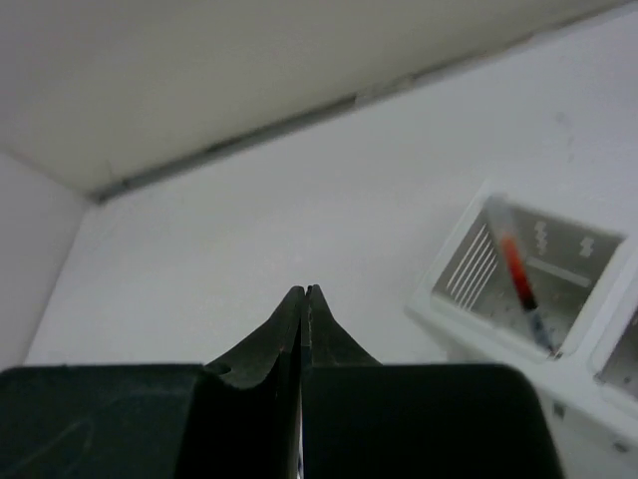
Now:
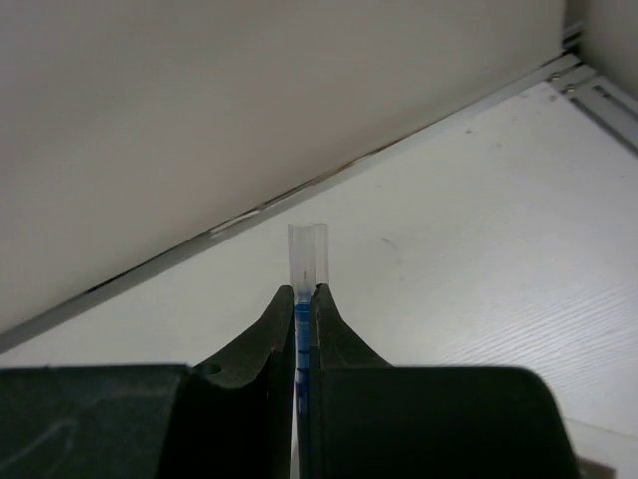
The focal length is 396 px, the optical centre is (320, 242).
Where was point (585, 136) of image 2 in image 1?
out of view
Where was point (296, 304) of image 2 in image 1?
on the gripper
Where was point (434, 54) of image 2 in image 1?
out of view
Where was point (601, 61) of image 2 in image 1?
out of view
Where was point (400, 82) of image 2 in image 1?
out of view
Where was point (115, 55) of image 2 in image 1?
out of view
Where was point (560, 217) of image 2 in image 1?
out of view
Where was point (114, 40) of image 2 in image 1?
out of view
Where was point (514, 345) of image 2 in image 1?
out of view
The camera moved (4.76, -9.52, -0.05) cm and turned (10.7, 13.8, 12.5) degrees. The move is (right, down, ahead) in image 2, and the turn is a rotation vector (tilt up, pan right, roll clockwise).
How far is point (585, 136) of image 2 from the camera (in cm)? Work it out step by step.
Same point in image 1: out of view, so can't triangulate
Depth ≈ 42.0 cm
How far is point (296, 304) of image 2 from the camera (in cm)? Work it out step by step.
Same point in image 1: it moves with the camera, so can't triangulate
Depth ≈ 12.0 cm
